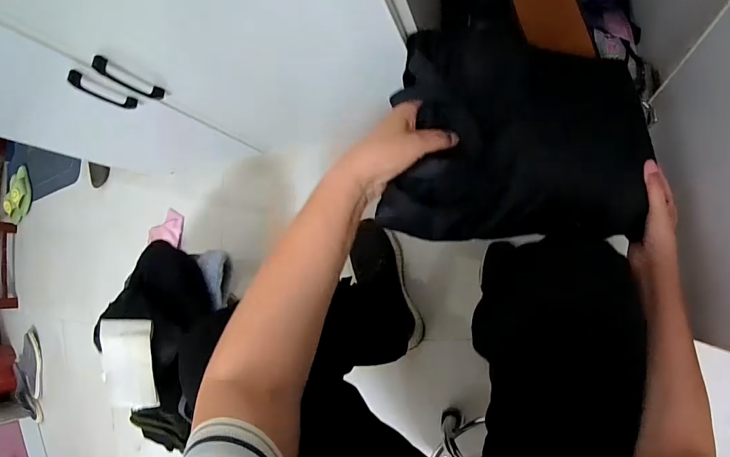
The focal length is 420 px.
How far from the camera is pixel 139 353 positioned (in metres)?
0.473

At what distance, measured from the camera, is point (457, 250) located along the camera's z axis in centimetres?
113.8

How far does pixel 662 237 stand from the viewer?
34.2cm

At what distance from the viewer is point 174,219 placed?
955 millimetres

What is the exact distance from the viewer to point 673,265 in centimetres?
33.1

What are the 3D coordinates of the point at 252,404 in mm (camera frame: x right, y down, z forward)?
(-89, 128, 286)

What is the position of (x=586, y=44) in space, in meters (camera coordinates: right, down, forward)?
(0.330, -0.299, 0.542)

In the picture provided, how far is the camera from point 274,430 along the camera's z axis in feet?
0.943

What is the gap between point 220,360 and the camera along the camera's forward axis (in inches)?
11.99

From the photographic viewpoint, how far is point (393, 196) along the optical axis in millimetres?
387

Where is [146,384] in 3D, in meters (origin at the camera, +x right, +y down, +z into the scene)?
(-0.299, 0.193, 0.471)

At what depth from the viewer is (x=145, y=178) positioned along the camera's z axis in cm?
99.5
